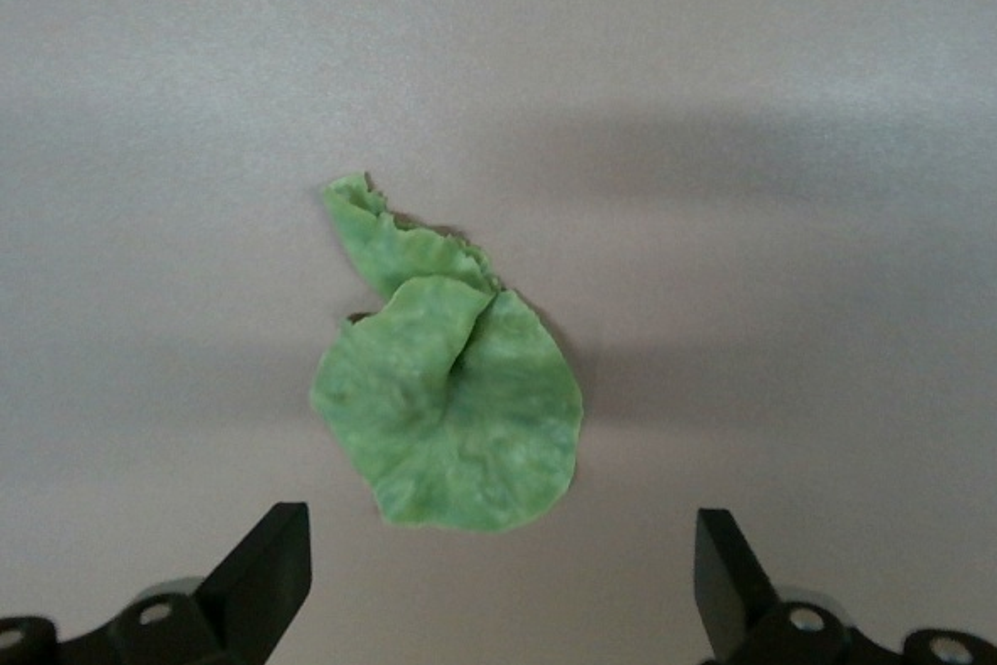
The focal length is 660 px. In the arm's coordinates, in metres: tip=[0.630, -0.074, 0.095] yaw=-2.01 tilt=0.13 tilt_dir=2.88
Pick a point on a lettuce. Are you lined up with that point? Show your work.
Lettuce: at (452, 404)
Where the gripper would land: (513, 400)
Offset right in the picture ≈ -0.023 m
Offset up in the picture ≈ -0.002 m
Picture right, in the arm's axes = (cos(yaw), sin(yaw)) = (cos(-2.01), sin(-2.01)) = (-0.425, -0.905)
Picture up, in the arm's axes = (-sin(yaw), cos(yaw)) = (0.905, -0.425)
Move = offset right × picture right + offset up × picture up = -0.023 × (-0.425, -0.905) + (-0.002) × (0.905, -0.425) = (0.008, 0.022) m
Target = tip + move = (0.630, -0.074) + (0.008, 0.022) = (0.638, -0.052) m
Length of the move = √(0.008² + 0.022²) = 0.023 m
Lined up (within 0.02 m)? 0.023 ≥ 0.02, so no
